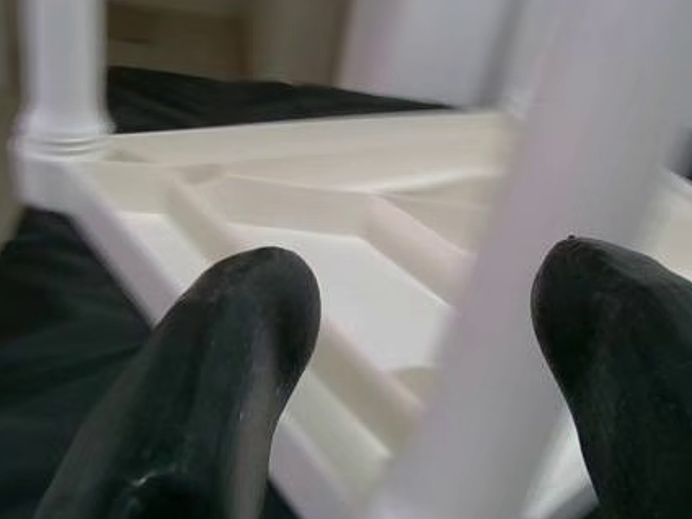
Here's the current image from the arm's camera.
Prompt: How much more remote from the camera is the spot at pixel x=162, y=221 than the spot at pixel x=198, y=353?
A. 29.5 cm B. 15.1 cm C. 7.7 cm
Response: A

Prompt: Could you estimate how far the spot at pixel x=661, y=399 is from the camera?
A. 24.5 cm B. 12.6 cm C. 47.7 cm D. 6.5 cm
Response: D

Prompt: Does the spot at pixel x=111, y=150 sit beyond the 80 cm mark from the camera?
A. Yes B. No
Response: B

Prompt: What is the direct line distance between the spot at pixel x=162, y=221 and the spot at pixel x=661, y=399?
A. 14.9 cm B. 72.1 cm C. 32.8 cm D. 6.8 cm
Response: C

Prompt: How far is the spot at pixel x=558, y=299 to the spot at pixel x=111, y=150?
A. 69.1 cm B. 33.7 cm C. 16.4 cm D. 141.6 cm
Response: B

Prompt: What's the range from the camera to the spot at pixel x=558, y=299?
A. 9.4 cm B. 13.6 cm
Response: A

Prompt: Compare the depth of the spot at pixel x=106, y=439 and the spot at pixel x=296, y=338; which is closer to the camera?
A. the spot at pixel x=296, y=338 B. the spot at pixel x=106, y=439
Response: B

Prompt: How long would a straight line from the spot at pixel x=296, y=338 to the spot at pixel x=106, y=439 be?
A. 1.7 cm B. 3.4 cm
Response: B

